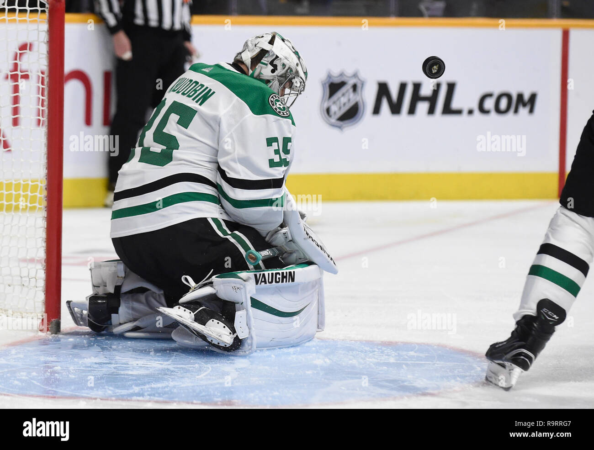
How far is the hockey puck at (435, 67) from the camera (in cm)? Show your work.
Opposite edges: (433, 55), (433, 79)
Actual span ≈ 6.3 cm
Span in pixels = 79 - 55 = 24 px
Focal length ≈ 1730 px
Depth = focal length · actual span / span in pixels = 1730 · 6.3 / 24 = 454.1 cm
